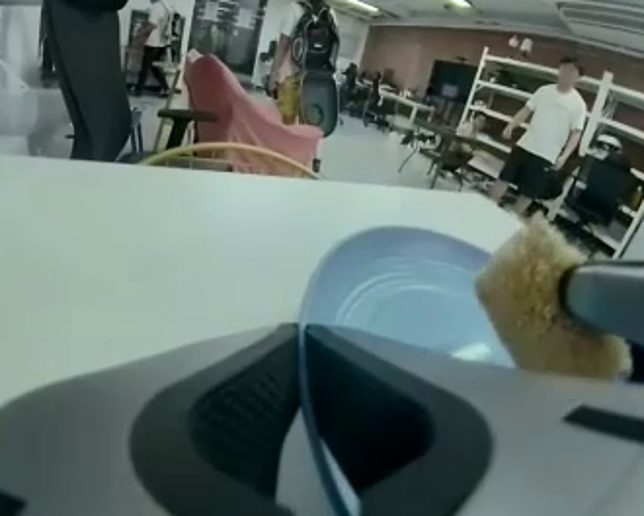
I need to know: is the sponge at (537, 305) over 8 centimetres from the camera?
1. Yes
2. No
1.
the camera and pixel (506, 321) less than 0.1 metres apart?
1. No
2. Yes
1.
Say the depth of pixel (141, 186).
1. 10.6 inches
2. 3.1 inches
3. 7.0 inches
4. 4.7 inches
1.
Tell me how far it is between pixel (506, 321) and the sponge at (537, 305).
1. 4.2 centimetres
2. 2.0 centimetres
2.
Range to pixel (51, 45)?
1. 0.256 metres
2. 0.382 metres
2.
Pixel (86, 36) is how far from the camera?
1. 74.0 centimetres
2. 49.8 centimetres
2.
